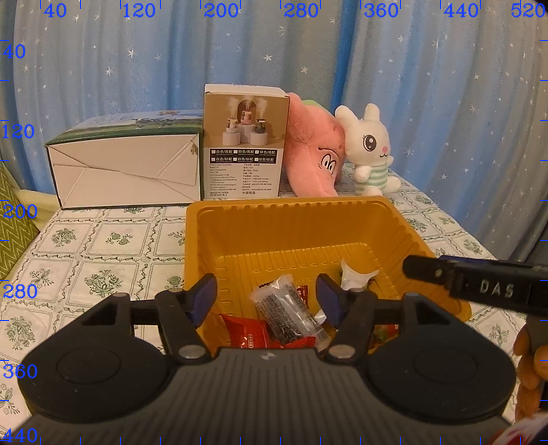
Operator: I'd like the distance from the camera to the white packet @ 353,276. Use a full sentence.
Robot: From the look of it, the white packet @ 353,276 is 0.278 meters from the camera.
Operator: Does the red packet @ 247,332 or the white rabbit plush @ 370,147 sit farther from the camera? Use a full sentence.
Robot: Between the white rabbit plush @ 370,147 and the red packet @ 247,332, the one that lies farther from the camera is the white rabbit plush.
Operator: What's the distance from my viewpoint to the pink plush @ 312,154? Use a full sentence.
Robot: The picture puts the pink plush @ 312,154 at a depth of 0.437 meters.
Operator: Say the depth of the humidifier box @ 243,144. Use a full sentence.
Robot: From the lens, the humidifier box @ 243,144 is about 0.396 meters away.
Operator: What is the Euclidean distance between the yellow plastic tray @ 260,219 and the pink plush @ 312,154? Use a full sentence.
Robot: Between the yellow plastic tray @ 260,219 and the pink plush @ 312,154, the distance is 0.195 meters.
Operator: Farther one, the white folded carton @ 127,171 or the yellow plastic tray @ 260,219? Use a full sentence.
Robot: Comparing how far the white folded carton @ 127,171 and the yellow plastic tray @ 260,219 are from the camera, the farther is the white folded carton.
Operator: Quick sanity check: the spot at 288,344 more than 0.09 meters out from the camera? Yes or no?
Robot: Yes
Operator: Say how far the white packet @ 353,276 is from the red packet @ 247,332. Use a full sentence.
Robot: The Euclidean distance from the white packet @ 353,276 to the red packet @ 247,332 measures 0.142 meters.
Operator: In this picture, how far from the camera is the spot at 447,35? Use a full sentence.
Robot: Along the camera's viewing axis, the spot at 447,35 is 0.475 meters out.
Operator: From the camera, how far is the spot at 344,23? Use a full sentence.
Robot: From the viewpoint of this photo, the spot at 344,23 is 0.467 meters away.
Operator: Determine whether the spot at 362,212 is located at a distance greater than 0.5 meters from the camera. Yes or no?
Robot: No
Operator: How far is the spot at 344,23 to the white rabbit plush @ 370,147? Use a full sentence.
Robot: Taking depth into account, the spot at 344,23 and the white rabbit plush @ 370,147 are 0.349 meters apart.
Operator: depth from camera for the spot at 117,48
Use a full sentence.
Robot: From where the picture was taken, the spot at 117,48 is about 0.516 meters away.
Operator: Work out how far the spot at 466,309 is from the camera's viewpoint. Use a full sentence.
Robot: Looking through the camera, the spot at 466,309 is about 0.193 meters away.
